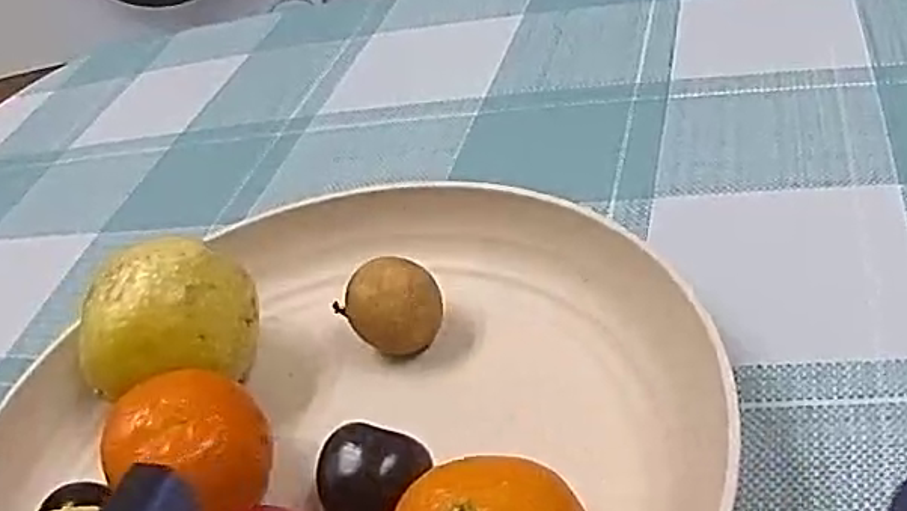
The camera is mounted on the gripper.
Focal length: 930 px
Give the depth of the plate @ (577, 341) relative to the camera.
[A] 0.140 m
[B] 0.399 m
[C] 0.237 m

C

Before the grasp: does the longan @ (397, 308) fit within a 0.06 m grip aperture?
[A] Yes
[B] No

A

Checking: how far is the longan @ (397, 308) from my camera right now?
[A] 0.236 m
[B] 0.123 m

A

